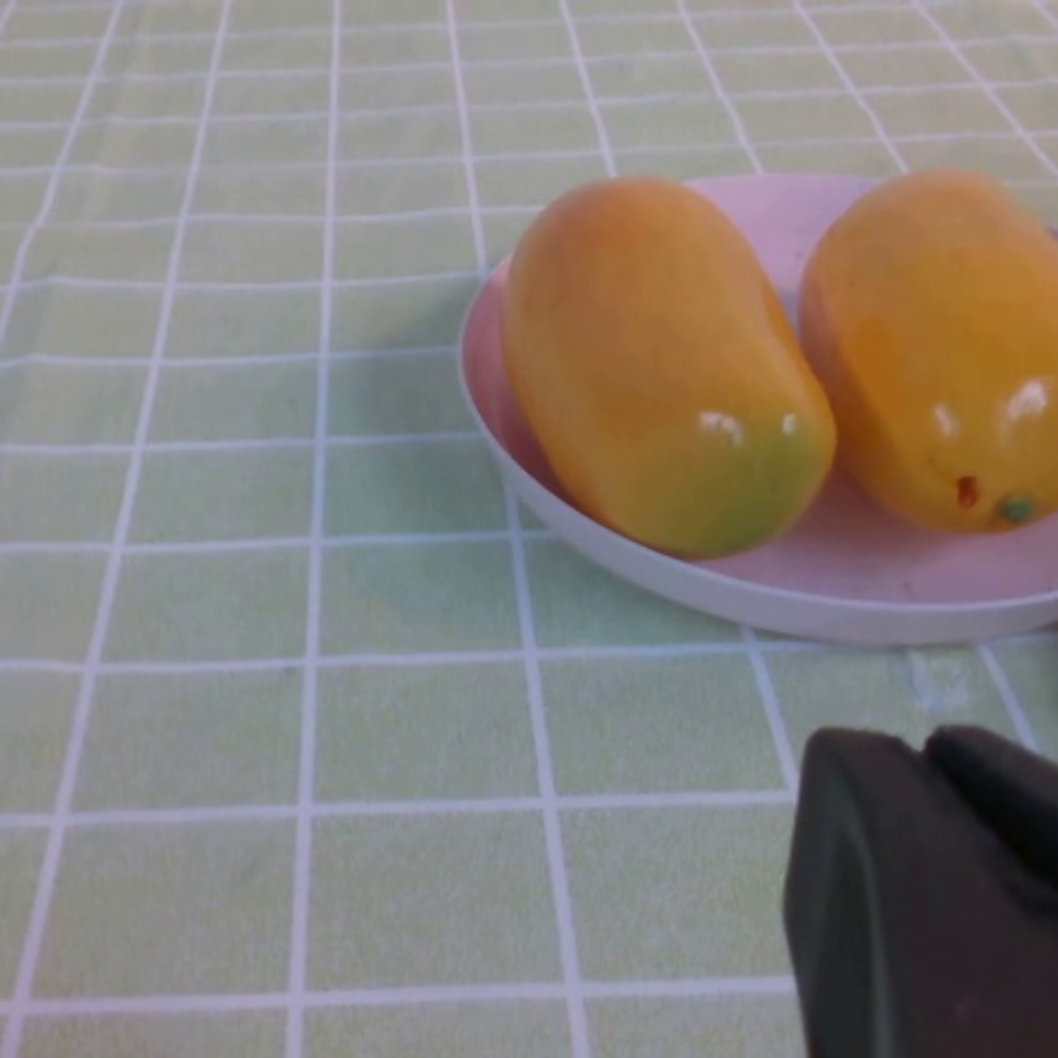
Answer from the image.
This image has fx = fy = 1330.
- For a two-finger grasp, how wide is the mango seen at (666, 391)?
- 6.0 centimeters
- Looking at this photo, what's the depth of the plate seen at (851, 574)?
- 30.1 centimeters
